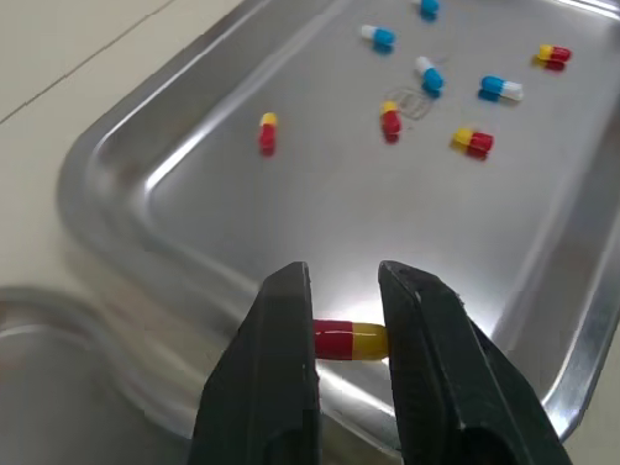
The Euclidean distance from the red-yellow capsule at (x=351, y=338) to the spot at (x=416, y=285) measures 18 mm.
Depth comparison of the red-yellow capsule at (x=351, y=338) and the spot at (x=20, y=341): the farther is the spot at (x=20, y=341).
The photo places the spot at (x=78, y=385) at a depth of 161 mm.
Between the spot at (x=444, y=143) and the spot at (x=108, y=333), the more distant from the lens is the spot at (x=444, y=143).
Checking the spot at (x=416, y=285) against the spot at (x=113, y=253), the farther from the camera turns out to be the spot at (x=113, y=253).
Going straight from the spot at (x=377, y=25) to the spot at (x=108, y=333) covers 221 mm.
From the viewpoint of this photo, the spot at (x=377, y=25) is 280 mm away.
